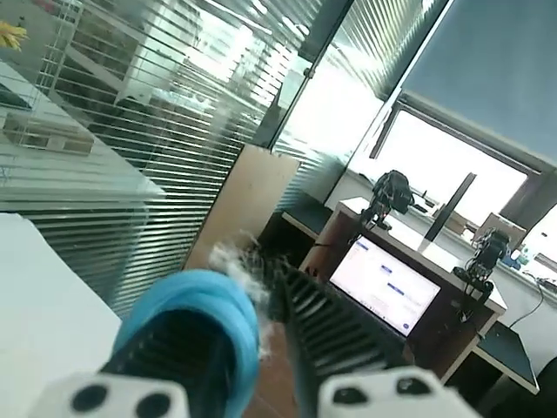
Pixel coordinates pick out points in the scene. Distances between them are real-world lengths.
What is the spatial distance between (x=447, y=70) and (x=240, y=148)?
116.7cm

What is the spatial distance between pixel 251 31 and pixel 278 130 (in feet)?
1.240

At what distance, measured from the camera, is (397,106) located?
1.994m

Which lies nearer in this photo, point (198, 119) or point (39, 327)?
point (39, 327)

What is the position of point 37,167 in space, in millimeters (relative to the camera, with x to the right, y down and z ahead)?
(-486, -81, 768)

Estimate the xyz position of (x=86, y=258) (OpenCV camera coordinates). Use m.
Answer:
(-0.494, 0.121, 0.973)

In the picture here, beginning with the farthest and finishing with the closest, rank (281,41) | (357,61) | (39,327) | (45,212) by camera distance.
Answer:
1. (357,61)
2. (281,41)
3. (45,212)
4. (39,327)

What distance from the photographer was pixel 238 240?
1514mm

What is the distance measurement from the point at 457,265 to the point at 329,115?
73.0 centimetres

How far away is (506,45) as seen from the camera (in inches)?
68.01

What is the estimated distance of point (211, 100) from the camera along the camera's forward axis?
1.035 meters

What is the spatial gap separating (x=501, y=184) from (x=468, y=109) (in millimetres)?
394

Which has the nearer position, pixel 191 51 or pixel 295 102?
pixel 191 51

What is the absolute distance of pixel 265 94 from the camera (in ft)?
3.908

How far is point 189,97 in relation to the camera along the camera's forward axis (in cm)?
97.0

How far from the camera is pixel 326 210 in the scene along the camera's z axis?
200.8 centimetres

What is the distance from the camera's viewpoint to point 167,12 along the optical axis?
810 millimetres
